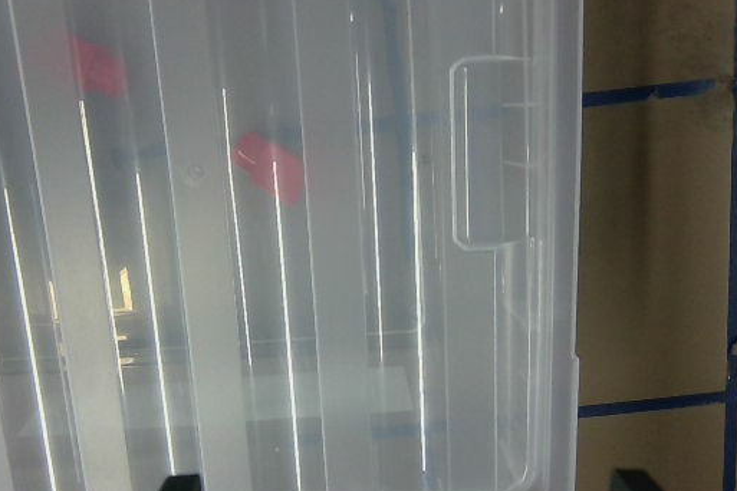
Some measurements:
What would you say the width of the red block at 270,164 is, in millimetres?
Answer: 26 millimetres
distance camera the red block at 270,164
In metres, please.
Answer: 0.379 metres
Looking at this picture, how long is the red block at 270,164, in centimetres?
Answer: 4.5 centimetres
